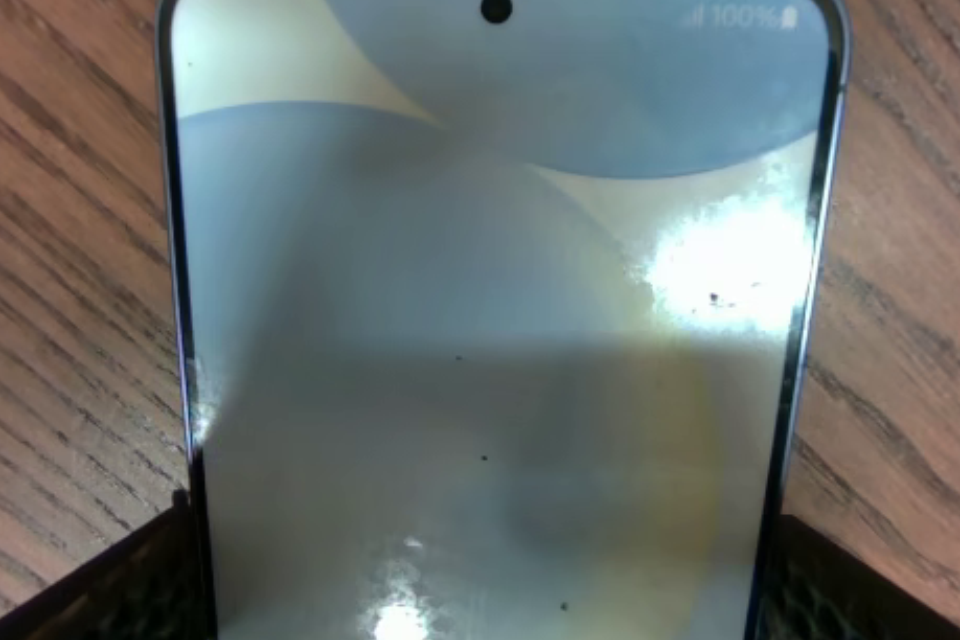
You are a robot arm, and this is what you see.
sideways move to the phone at (x=500, y=145): right by 2 millimeters
